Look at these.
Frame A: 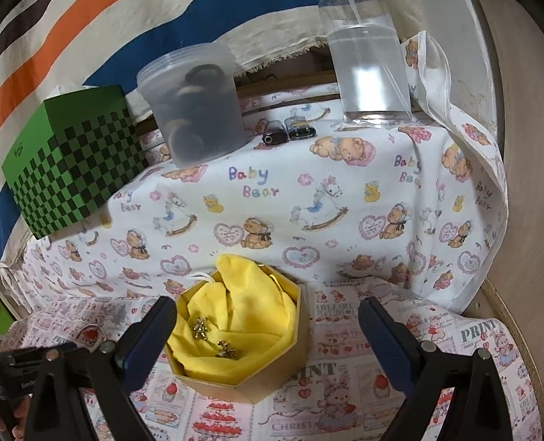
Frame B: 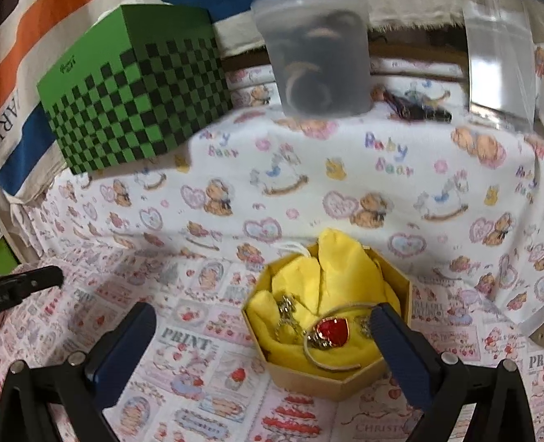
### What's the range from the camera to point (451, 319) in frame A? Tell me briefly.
Maybe 0.144 metres.

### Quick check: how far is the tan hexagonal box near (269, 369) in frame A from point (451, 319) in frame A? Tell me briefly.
It's about 0.168 metres.

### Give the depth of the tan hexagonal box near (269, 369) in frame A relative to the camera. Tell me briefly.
Looks like 0.123 metres.

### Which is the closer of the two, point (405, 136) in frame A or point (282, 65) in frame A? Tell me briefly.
Point (405, 136) in frame A is in front.

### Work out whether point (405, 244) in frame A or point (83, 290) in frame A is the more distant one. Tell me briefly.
point (83, 290) in frame A

